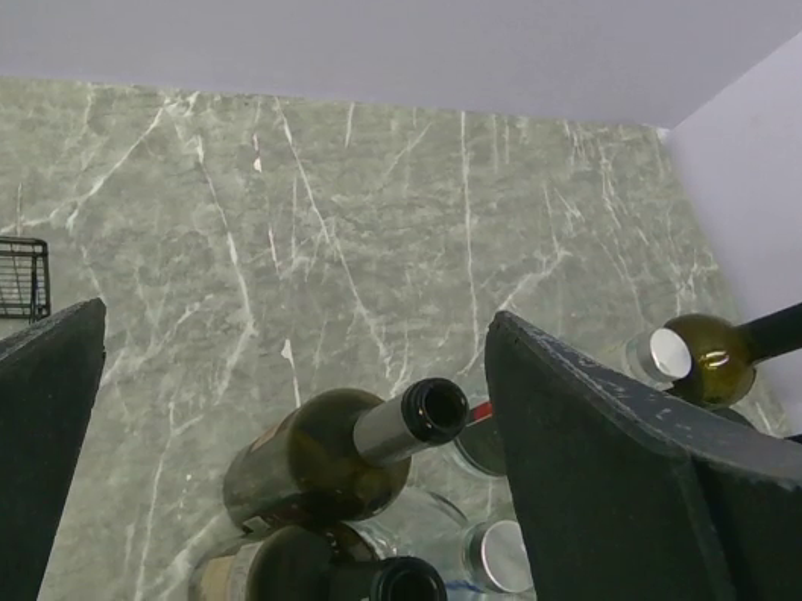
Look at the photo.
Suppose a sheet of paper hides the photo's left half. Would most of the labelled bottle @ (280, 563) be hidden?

yes

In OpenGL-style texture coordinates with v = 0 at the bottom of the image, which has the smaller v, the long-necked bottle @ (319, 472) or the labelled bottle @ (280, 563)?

the labelled bottle

